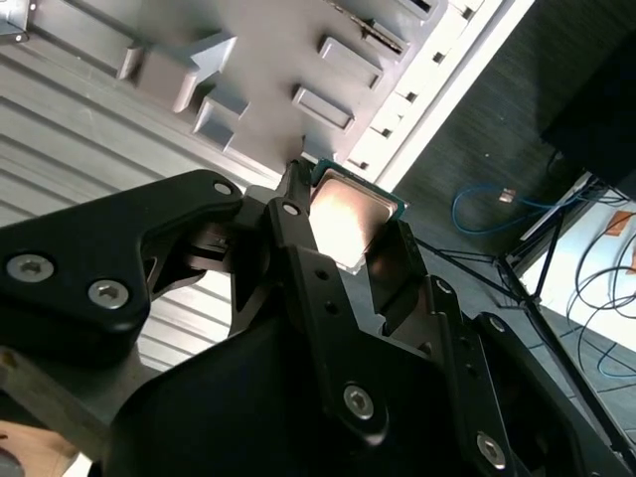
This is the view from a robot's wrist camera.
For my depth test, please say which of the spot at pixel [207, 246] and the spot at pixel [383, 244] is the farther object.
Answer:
spot at pixel [383, 244]
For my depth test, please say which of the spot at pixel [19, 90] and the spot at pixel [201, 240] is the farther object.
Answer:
spot at pixel [19, 90]
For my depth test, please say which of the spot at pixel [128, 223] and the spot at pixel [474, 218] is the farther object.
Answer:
spot at pixel [474, 218]
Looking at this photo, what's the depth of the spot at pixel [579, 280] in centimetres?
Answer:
137.2
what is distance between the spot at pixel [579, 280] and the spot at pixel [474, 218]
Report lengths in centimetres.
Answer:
42.3
